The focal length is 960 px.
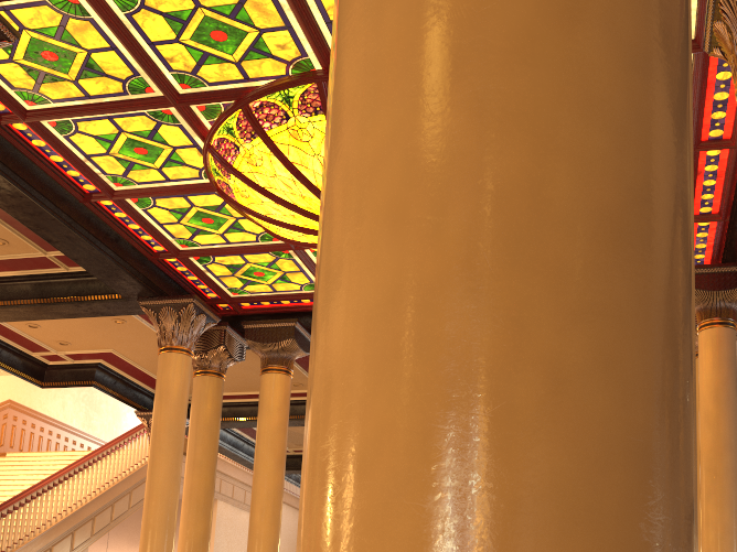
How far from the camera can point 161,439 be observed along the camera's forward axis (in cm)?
1003

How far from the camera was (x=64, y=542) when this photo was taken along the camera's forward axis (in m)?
15.6

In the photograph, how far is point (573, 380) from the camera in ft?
2.32

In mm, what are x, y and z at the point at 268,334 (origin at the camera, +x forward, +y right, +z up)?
(10963, -1114, -663)

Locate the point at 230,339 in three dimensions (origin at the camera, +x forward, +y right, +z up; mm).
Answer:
(11224, -1580, -743)

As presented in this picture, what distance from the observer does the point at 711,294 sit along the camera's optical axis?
352 inches

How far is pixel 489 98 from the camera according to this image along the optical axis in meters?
0.80

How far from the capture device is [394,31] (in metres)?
0.87

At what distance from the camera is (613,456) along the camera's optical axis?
69 centimetres

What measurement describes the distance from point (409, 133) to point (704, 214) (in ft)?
27.7

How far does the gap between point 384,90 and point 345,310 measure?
0.62 feet

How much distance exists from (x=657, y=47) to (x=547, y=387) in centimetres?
33

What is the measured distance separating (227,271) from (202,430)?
182 cm

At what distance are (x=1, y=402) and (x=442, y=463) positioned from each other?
70.4ft

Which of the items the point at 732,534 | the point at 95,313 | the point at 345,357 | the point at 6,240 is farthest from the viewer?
the point at 95,313

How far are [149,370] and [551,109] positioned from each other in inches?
542

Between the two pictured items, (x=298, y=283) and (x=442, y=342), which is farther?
(x=298, y=283)

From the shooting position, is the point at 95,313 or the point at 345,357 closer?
the point at 345,357

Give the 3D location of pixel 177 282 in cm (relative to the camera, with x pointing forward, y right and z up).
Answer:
(1076, -206, -10)

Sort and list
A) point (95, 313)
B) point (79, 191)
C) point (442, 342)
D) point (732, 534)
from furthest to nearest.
point (95, 313)
point (79, 191)
point (732, 534)
point (442, 342)

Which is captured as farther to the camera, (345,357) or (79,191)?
(79,191)

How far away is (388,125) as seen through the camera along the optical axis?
2.74 ft

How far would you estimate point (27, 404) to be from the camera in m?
21.4
